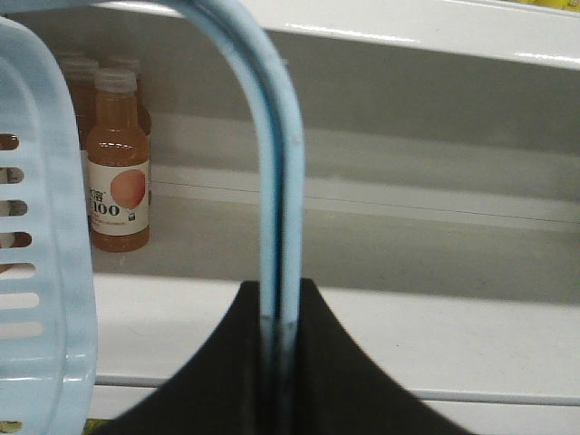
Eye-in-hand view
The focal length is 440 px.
Prompt: How long is the orange drink bottle @ 119,163, as best you can tell? Use a full sentence.
Response: The longest measurement of the orange drink bottle @ 119,163 is around 19.1 cm.

Prompt: Tell which is farther away: the orange drink bottle @ 119,163 or the light blue basket @ 41,263. Use a full sentence.
Response: Seen from the camera, of the orange drink bottle @ 119,163 and the light blue basket @ 41,263 the further one is the orange drink bottle.

